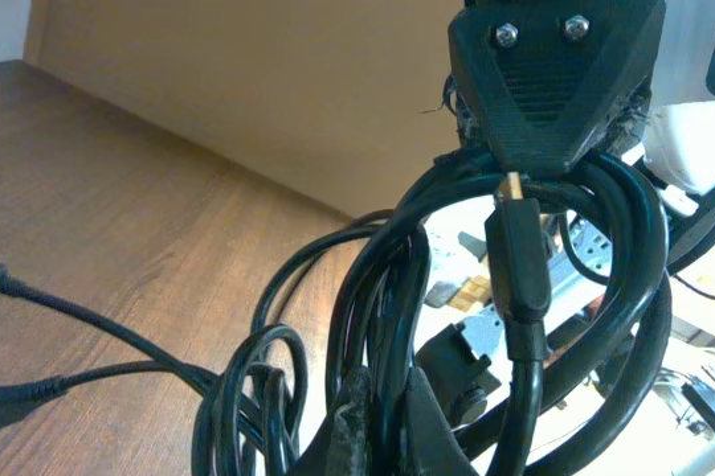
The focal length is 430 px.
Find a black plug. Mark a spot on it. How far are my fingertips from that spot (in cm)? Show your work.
Where the fingertips would meet: at (389, 390), depth ≈ 9.5 cm
Black plug: at (518, 259), depth ≈ 9.0 cm
Ahead = object depth - fingertip depth = 9.0 - 9.5 = -0.5 cm
Right of the fingertips ≈ 2.7 cm
Down from the fingertips ≈ -2.9 cm
Straight-line distance = sqrt(ahead^2 + right^2 + down^2) = sqrt((-0.5)^2 + 2.7^2 + (-2.9)^2) = 4.0 cm
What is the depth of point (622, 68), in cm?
12.1
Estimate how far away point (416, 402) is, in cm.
7.5
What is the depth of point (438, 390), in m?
0.46
